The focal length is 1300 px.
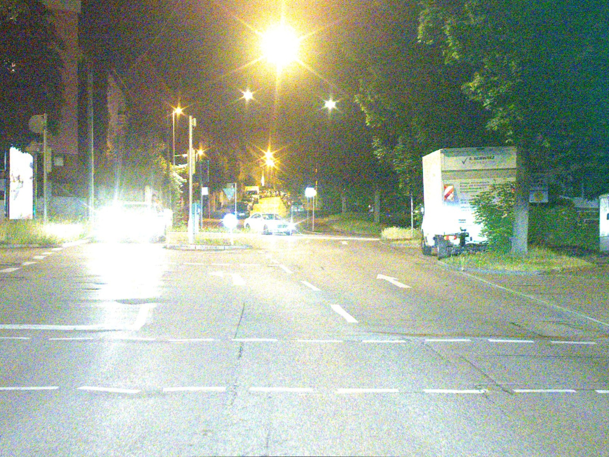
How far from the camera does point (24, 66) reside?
53.4 m

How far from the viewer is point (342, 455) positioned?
310 inches

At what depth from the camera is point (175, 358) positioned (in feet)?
42.3

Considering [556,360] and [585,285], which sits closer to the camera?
[556,360]

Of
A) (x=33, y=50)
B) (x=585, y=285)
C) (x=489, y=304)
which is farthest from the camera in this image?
(x=33, y=50)

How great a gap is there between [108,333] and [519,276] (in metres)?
14.1

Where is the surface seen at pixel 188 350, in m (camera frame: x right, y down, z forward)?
(-1.21, 1.26, 13.59)

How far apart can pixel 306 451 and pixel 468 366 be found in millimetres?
4619

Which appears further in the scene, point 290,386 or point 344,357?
point 344,357

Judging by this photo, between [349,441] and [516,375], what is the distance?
363cm

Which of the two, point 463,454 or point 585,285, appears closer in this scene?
point 463,454

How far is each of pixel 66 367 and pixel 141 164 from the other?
65.3 m

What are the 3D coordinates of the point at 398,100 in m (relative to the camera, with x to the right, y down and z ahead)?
(3.48, -4.70, 48.36)

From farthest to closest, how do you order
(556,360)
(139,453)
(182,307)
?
(182,307) → (556,360) → (139,453)

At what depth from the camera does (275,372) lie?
38.9 ft

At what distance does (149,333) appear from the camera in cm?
1522

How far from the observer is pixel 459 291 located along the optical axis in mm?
23100

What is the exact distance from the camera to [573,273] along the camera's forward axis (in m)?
27.6

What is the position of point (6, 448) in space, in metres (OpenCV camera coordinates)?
(-1.82, 1.34, 7.95)

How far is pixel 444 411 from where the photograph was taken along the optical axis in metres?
9.64

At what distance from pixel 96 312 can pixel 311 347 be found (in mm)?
4856

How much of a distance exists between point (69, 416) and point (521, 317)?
10216 mm

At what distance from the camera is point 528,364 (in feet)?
41.2
